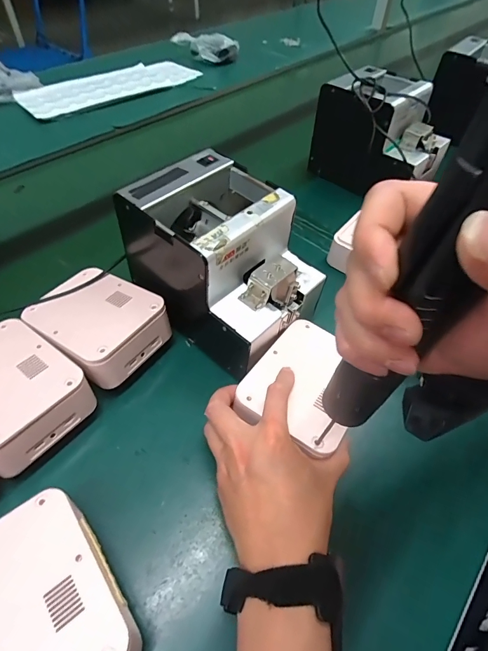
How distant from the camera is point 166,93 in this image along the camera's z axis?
0.88 metres

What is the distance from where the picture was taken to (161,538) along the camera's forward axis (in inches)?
12.14

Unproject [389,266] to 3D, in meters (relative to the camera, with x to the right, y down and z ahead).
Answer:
(0.059, -0.024, 0.152)

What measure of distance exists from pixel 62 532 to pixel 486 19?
2.24 meters

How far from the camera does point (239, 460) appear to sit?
277mm

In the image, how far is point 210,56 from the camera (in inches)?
39.70

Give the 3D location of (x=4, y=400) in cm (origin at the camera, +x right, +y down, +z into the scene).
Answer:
(-19.9, 6.2, 30.9)

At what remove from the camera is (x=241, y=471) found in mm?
273

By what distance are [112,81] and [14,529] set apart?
95.9 cm

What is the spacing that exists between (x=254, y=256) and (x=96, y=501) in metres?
0.27

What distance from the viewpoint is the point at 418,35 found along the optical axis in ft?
5.26

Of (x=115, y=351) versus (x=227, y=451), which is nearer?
(x=227, y=451)

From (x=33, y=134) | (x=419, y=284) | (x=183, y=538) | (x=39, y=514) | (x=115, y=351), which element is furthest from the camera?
(x=33, y=134)

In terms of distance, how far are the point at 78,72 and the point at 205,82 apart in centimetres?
32.4

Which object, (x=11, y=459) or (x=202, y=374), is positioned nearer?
(x=11, y=459)

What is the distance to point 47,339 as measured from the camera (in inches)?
13.95

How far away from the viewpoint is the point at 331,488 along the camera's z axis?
0.28 m

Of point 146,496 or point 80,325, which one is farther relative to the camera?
point 80,325

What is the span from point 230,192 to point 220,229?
106 millimetres

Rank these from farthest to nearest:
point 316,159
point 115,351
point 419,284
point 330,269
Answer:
point 316,159
point 330,269
point 115,351
point 419,284

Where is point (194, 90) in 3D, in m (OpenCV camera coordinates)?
(-0.121, -0.578, 0.917)

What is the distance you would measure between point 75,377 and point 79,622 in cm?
17.5

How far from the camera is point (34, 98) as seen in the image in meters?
0.81
